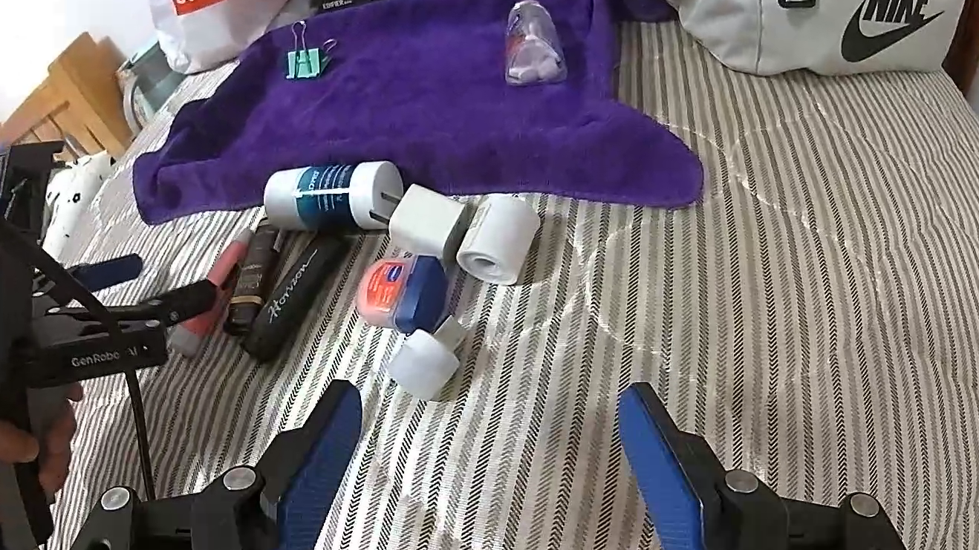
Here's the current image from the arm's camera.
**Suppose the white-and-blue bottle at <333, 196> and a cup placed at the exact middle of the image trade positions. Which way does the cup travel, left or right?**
left

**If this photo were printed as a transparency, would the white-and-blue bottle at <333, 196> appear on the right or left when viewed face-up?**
left

